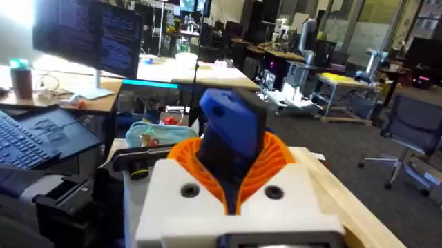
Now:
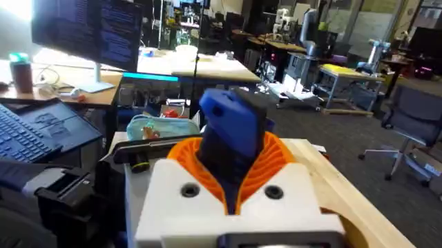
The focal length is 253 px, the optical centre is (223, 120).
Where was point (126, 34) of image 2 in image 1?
[126, 41]
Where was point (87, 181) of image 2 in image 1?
[85, 188]
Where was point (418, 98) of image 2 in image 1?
[417, 107]
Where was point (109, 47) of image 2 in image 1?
[109, 54]
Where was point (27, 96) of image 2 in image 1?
[26, 102]
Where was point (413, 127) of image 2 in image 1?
[411, 136]
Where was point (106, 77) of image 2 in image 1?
[106, 84]
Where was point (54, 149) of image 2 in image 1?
[53, 156]
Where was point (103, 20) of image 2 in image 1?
[104, 27]
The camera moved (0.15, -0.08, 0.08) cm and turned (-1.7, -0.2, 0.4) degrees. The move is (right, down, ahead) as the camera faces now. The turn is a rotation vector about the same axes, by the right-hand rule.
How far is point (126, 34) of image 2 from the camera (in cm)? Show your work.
In image 1: (126, 41)
Lens distortion: small
With the camera's turn undone = (126, 41) rotated by (1.7, 0.2, -0.4) degrees = (125, 33)
Shift in x = 125 - 126 = -1 px, too small to triangulate
Depth by eye ≈ 141.9 cm
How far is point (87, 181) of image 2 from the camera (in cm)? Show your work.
In image 1: (85, 188)
Lens distortion: small
With the camera's turn undone = (85, 188) rotated by (1.7, 0.2, -0.4) degrees = (88, 181)
Shift in x = 88 - 87 = 1 px, too small to triangulate
Depth by eye ≈ 35.9 cm
